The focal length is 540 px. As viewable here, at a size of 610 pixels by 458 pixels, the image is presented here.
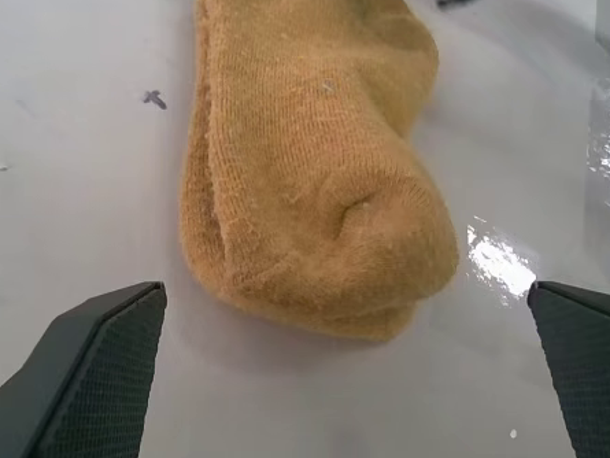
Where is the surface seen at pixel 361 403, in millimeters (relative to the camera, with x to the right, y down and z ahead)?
(13, 41, 127)

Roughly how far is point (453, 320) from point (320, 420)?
0.054 m

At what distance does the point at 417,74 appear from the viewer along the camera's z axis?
20.5cm

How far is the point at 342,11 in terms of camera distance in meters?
0.201

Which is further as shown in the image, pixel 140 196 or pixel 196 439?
pixel 140 196

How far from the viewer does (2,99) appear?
0.145 meters

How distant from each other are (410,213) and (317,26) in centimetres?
9.3

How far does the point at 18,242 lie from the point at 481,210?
14.6 centimetres

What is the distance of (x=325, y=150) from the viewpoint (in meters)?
0.146

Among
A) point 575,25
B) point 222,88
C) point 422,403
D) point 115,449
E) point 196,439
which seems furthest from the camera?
point 575,25

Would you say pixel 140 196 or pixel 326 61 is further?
pixel 326 61

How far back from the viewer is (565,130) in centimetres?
25.2

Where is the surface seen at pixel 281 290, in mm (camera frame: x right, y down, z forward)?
(-5, 14, 123)

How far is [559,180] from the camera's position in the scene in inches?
8.85

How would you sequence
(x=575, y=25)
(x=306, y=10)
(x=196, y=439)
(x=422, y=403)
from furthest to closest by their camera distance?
1. (x=575, y=25)
2. (x=306, y=10)
3. (x=422, y=403)
4. (x=196, y=439)

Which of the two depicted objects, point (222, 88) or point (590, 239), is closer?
point (222, 88)

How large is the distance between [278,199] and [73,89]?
70 millimetres

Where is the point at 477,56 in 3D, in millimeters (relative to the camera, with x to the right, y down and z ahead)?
(83, -83, 265)

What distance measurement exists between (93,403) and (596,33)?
38.4 cm

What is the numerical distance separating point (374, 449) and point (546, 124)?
7.37 inches

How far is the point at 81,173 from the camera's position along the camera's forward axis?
139 mm

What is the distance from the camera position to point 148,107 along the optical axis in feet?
0.536

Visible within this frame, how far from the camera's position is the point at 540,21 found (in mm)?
327
